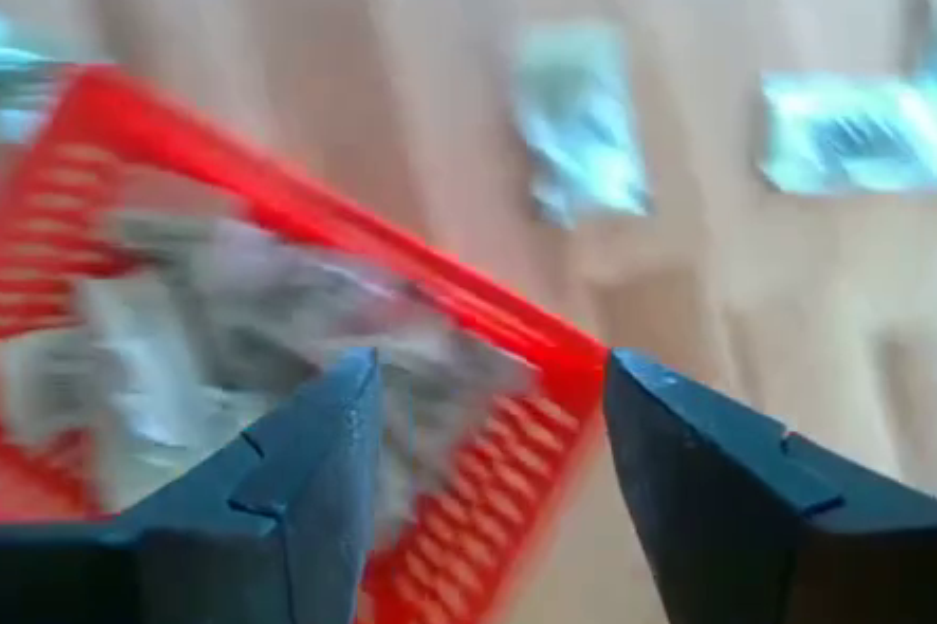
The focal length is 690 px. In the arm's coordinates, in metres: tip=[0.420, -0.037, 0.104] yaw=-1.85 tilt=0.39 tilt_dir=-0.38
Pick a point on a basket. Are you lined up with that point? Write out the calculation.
Basket: pixel (204, 405)
Going straight down, the gripper lands at: (461, 331)
Error right in the picture ≈ -0.071 m
Error up in the picture ≈ -0.020 m
Picture right, in the arm's axes = (cos(yaw), sin(yaw)) = (cos(-1.85), sin(-1.85)) = (-0.276, -0.961)
Picture up, in the arm's axes = (-sin(yaw), cos(yaw)) = (0.961, -0.276)
Move = error right * picture right + error up * picture up = -0.071 * (-0.276, -0.961) + (-0.020) * (0.961, -0.276) = (0.000, 0.074) m
Target = tip + move = (0.420, -0.037) + (0.000, 0.074) = (0.420, 0.037) m
Length of the move = sqrt(0.000^2 + 0.074^2) = 0.074 m
Lined up (within 0.02 m)? 0.074 >= 0.02, so no
